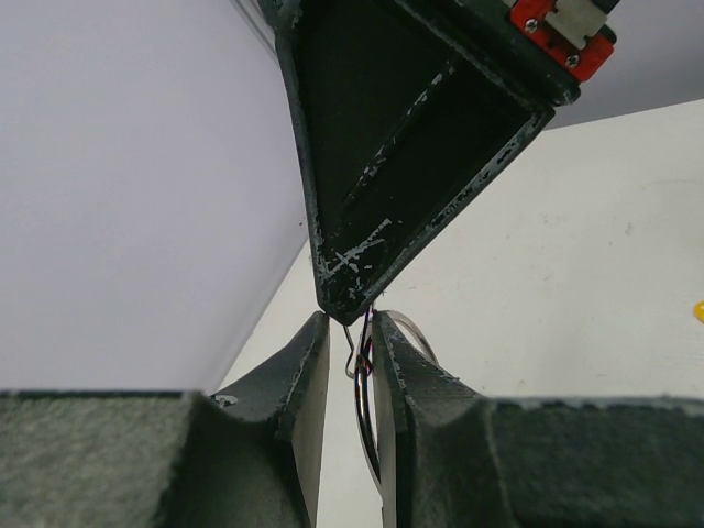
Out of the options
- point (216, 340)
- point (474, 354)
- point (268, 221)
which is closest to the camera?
point (474, 354)

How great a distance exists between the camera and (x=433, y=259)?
1.970 feet

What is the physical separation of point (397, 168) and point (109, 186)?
1.998 ft

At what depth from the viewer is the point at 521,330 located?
1.497 ft

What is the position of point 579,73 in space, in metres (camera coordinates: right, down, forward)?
(0.045, -0.038, 0.084)

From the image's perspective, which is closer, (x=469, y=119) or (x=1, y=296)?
(x=469, y=119)

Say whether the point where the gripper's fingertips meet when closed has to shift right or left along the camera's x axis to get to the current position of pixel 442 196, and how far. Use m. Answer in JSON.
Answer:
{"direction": "right", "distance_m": 0.023}

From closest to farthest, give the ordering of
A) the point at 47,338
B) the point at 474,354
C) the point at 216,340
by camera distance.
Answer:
the point at 474,354
the point at 47,338
the point at 216,340

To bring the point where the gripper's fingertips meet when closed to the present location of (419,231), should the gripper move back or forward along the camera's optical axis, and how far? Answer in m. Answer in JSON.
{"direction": "back", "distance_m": 0.033}

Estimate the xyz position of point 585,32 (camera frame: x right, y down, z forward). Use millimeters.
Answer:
(44, -44, 80)

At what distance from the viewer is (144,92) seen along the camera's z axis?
630 mm

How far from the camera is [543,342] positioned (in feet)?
1.425

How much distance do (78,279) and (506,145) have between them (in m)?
0.624

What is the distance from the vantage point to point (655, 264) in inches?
16.48

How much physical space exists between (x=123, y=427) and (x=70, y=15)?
0.725m

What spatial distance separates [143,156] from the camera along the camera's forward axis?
632mm

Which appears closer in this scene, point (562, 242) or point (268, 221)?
point (562, 242)

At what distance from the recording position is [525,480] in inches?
1.20

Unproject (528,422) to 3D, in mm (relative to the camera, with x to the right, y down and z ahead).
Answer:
(14, 12, 33)

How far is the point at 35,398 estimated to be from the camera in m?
0.035

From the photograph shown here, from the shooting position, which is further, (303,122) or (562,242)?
(562,242)

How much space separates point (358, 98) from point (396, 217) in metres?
0.032

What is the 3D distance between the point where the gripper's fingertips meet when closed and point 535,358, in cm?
34.3

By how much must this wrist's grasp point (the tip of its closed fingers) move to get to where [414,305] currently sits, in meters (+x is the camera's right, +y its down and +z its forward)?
(0.081, 0.030, 0.418)

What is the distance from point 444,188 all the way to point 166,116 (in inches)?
26.00

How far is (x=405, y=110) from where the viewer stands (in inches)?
4.18

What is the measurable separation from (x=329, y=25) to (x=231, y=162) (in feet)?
2.214
